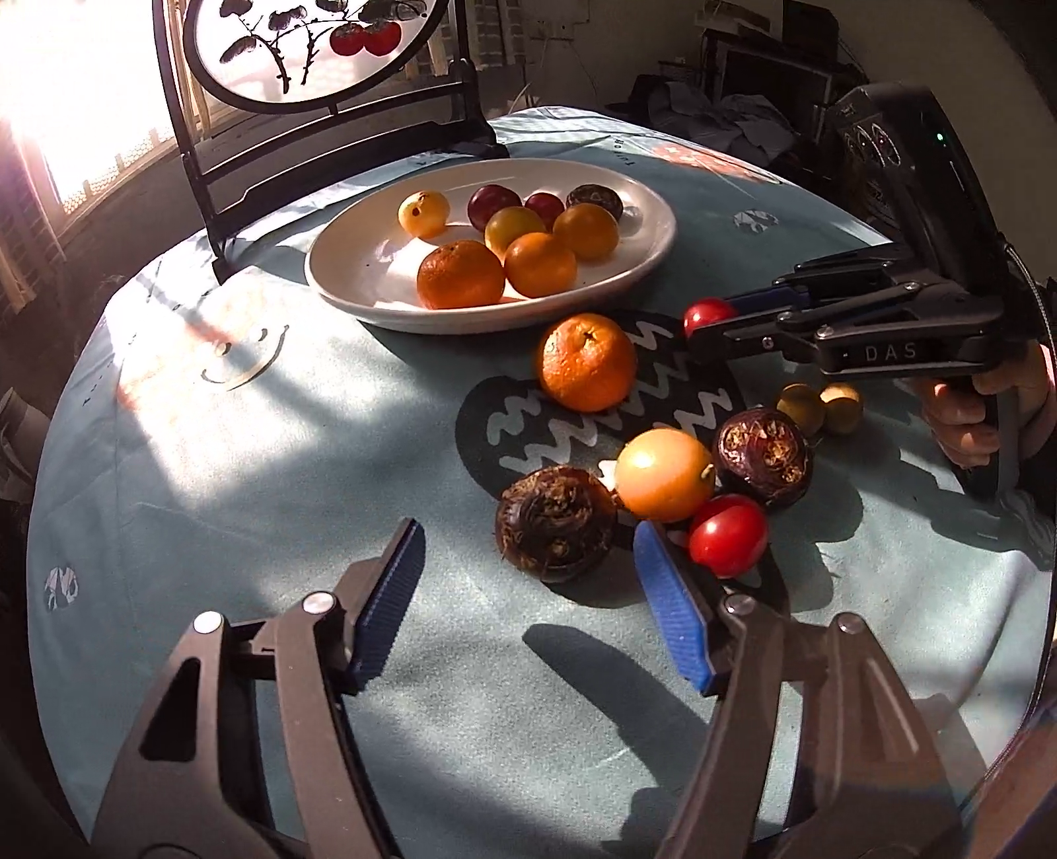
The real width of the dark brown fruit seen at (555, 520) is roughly 4.2 centimeters.
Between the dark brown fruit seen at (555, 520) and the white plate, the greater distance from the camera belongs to the white plate.
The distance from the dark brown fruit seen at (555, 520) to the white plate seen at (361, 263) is 23.9 centimeters.
